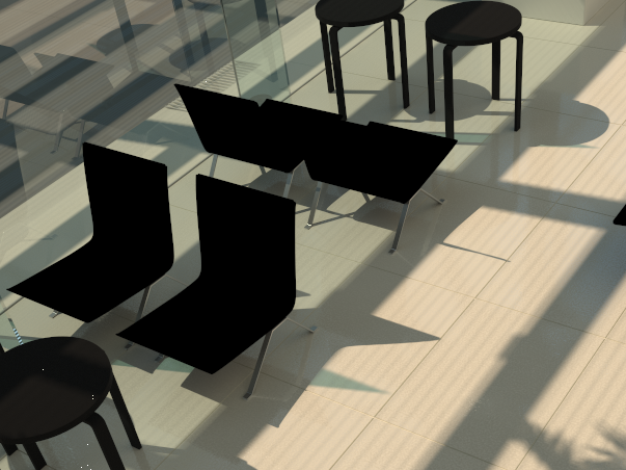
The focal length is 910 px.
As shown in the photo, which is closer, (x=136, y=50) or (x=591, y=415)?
(x=591, y=415)

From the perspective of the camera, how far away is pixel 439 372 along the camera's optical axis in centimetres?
497

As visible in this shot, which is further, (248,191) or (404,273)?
(404,273)

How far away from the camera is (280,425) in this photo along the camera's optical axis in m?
4.79

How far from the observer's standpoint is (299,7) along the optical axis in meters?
7.86

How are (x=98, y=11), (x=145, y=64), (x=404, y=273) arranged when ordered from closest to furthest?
1. (x=404, y=273)
2. (x=98, y=11)
3. (x=145, y=64)

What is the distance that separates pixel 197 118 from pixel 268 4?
38.9 inches

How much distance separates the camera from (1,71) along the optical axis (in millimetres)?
5657

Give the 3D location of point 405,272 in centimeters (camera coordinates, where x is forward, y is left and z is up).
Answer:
(577, -58, -24)

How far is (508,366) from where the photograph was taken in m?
4.94

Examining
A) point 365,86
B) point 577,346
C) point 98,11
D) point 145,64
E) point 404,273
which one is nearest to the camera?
point 577,346

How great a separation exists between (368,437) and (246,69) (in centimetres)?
358

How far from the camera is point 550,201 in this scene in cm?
622

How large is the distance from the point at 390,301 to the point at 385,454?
1264 millimetres

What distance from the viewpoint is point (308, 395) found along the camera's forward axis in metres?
4.95

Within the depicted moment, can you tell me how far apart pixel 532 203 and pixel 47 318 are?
3.29 m

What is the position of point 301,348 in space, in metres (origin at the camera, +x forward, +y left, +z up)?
(5.29, 0.07, -0.66)

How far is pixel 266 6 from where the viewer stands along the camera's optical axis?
685cm

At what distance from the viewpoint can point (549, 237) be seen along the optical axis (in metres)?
5.88

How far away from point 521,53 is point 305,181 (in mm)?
1764

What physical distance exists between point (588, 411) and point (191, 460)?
2090mm

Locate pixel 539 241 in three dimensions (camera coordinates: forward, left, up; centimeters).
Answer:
(585, -145, -5)

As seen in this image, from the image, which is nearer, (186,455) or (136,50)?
(186,455)
